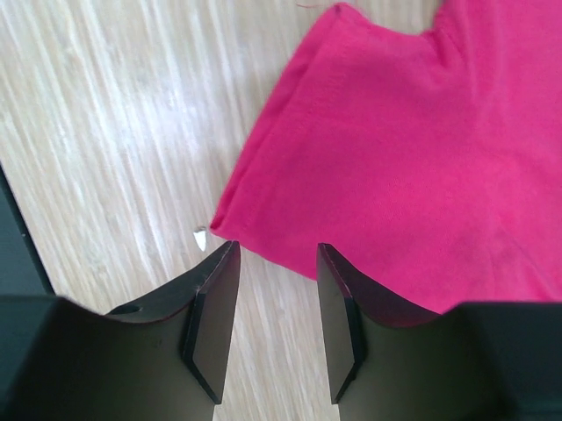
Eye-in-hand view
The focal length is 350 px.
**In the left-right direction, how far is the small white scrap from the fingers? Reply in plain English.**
Close to 4.7 centimetres left.

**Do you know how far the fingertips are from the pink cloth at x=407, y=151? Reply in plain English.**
approx 10.9 centimetres

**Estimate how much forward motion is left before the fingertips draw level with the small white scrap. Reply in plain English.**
Close to 4.1 centimetres.

